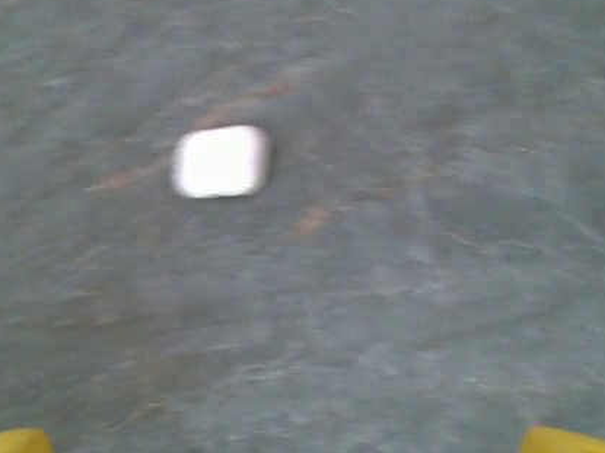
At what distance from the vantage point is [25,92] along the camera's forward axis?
1.604 ft

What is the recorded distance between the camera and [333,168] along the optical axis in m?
0.34

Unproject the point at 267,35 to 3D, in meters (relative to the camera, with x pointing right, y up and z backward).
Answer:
(-0.024, 0.130, -0.390)

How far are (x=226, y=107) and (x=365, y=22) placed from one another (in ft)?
0.34

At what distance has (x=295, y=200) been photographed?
0.34 metres

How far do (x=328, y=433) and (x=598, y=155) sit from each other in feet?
0.63

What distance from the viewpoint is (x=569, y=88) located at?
294 millimetres

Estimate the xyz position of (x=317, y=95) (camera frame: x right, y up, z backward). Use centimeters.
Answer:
(0.9, 8.2, -35.8)

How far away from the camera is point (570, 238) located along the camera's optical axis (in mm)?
273

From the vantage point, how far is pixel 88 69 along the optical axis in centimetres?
46.0

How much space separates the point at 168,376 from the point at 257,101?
18.5cm

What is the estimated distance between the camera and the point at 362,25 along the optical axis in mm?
360

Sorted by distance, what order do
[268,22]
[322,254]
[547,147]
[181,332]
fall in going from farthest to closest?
[268,22] → [181,332] → [322,254] → [547,147]

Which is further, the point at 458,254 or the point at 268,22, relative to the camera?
the point at 268,22

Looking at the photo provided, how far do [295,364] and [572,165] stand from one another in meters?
0.17

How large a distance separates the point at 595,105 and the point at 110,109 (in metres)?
0.33

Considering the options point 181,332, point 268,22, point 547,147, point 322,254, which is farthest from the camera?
point 268,22

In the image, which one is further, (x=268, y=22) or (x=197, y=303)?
(x=268, y=22)

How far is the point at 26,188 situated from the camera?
1.478 ft

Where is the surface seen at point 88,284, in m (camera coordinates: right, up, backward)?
(-0.150, -0.041, -0.392)

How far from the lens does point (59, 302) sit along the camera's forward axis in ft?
1.31

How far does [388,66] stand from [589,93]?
111 mm

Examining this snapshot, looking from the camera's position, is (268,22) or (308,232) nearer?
(308,232)
